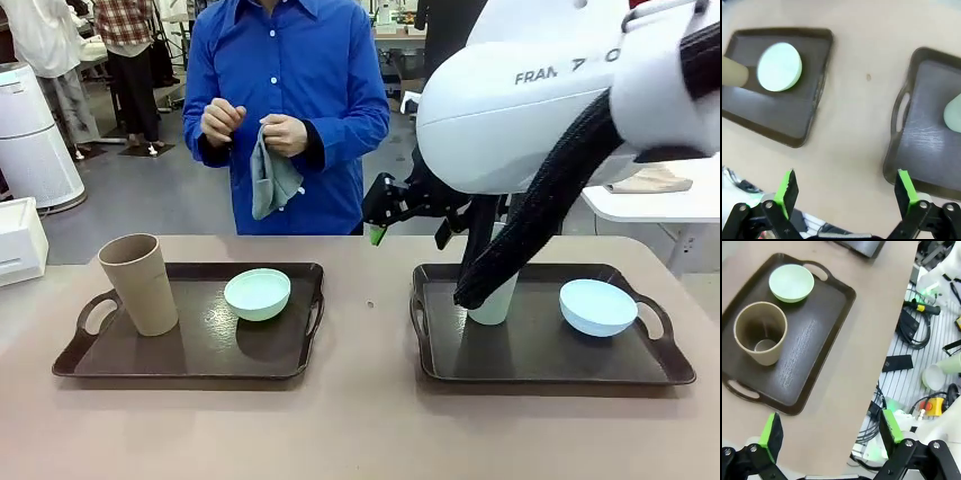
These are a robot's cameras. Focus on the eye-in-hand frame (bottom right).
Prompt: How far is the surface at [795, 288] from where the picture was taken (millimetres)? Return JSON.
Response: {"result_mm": 435}

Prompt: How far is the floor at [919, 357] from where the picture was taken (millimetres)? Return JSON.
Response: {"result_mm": 749}

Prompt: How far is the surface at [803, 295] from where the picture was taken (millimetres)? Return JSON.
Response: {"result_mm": 415}

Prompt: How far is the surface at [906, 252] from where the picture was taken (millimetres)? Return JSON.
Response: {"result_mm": 697}

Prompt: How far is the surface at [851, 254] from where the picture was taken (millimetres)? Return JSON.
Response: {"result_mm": 577}

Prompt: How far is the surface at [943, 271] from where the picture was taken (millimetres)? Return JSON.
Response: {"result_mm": 724}

